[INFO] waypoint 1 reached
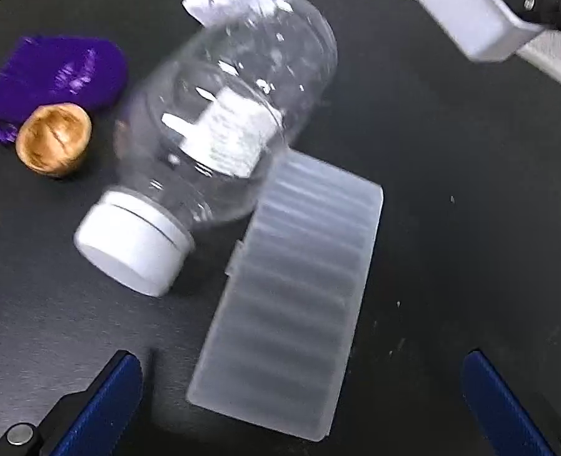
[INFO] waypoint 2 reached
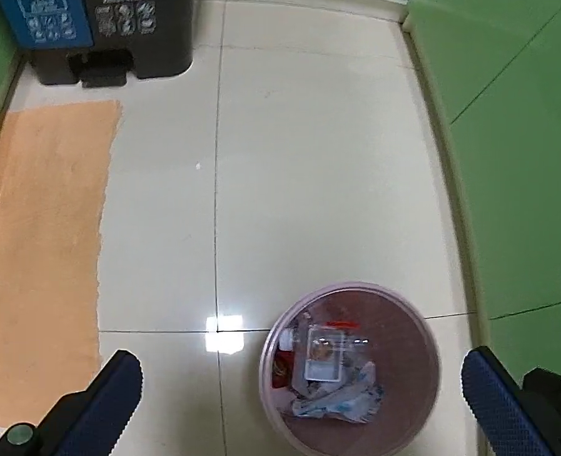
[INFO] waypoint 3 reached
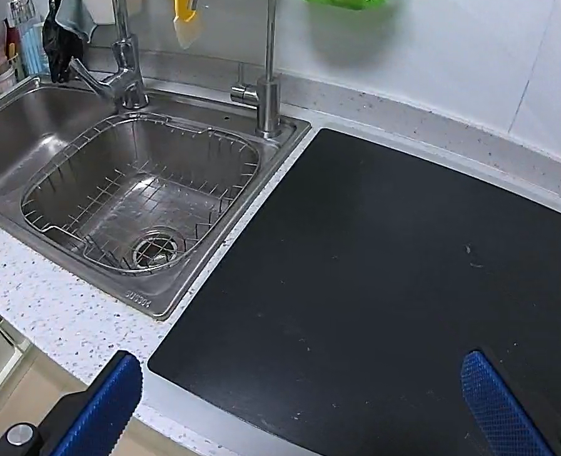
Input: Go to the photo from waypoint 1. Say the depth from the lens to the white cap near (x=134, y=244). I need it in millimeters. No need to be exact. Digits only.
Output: 97
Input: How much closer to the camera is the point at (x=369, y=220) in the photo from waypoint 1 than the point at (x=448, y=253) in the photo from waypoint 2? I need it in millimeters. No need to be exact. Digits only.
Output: 535
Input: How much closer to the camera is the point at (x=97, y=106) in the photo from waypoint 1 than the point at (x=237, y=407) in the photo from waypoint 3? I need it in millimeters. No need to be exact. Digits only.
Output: 134
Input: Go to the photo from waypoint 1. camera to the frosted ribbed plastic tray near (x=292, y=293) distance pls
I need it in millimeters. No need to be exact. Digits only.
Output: 140
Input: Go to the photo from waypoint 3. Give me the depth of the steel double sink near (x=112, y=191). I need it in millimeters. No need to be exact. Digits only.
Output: 657
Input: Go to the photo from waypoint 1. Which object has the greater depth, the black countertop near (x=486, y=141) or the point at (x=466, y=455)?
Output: black countertop near (x=486, y=141)
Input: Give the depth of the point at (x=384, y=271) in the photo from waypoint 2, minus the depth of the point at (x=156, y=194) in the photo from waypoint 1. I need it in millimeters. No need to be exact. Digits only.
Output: 552
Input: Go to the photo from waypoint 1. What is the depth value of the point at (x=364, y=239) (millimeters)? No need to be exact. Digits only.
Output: 152
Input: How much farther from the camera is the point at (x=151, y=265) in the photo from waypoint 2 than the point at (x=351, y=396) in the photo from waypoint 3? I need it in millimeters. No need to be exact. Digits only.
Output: 286
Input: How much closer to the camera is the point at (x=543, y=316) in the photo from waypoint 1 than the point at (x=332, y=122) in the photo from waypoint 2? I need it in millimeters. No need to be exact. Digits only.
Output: 582
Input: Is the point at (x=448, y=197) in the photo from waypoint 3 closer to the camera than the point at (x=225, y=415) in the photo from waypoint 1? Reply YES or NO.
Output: NO.
